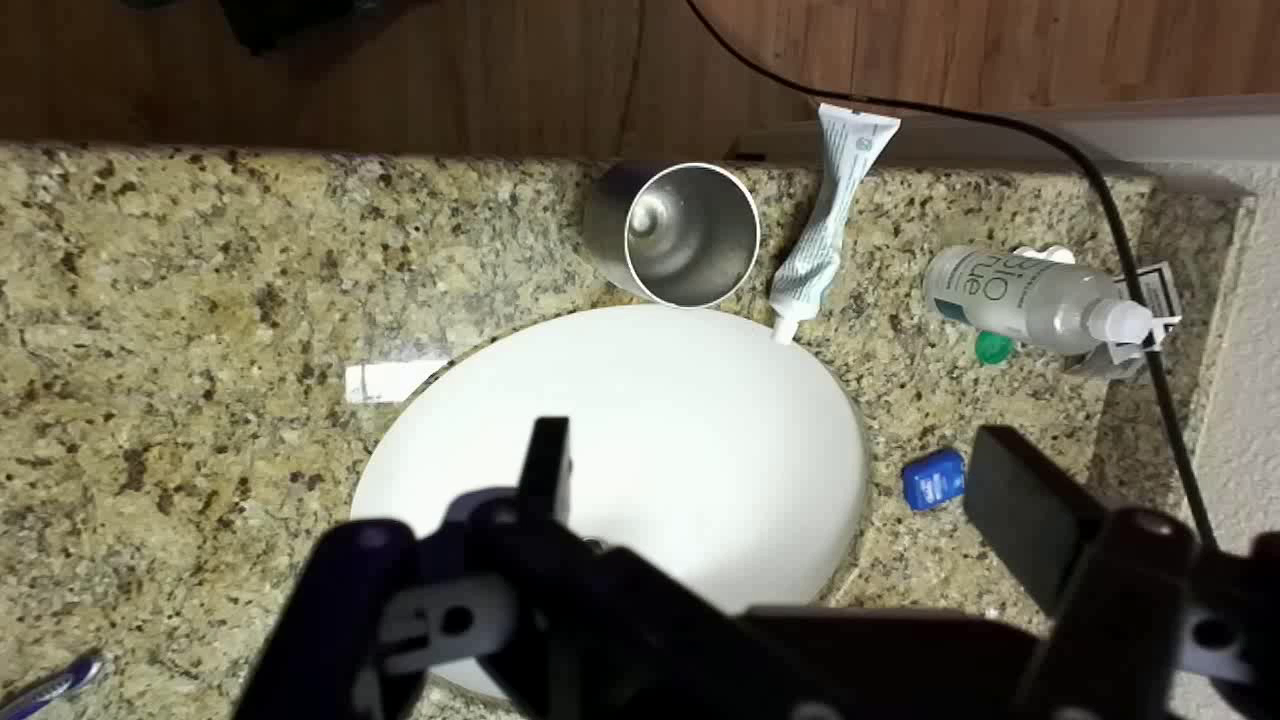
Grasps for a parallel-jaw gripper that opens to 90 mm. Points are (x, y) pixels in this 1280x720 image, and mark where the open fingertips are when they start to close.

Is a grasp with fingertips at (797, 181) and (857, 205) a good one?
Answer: Yes

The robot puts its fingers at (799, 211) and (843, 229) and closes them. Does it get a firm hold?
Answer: Yes

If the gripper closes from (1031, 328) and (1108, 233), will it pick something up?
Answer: No

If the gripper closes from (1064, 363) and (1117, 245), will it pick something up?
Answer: Yes

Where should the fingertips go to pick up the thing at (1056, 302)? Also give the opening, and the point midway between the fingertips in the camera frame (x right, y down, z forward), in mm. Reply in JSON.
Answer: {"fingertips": [[1084, 244], [1088, 366]], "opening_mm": 84, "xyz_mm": [287, -36, 471]}

